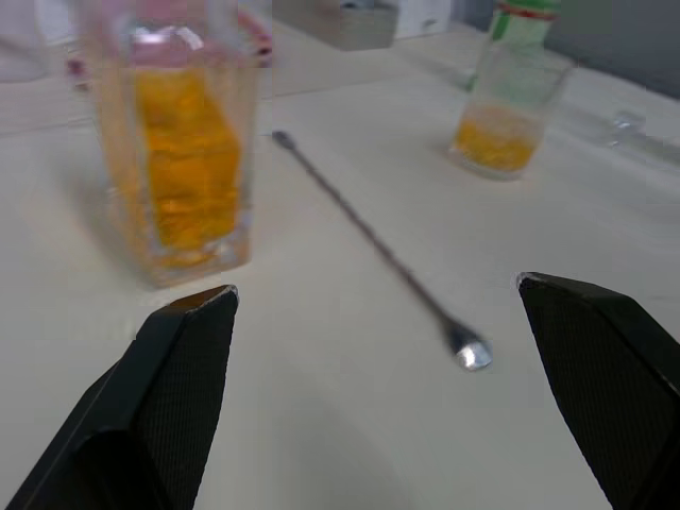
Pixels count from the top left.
[request] I want to know how far the yellow-orange liquid at (192,146) is from the camera. Use inches. No need to be exact. Spell it out.
[reply] seven inches
[request] Compared to 3.6 inches, is the yellow-orange liquid at (192,146) wider? Yes or no?
[reply] no
